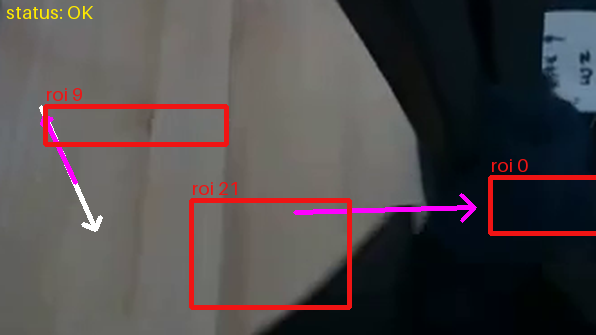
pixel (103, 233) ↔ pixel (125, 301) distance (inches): 1.6
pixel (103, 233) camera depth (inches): 12.9
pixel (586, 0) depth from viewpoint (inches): 10.2
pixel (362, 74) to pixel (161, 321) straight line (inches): 6.1
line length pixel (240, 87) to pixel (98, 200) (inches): 3.8
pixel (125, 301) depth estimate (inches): 12.1
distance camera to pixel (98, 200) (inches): 13.2
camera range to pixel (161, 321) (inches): 11.6
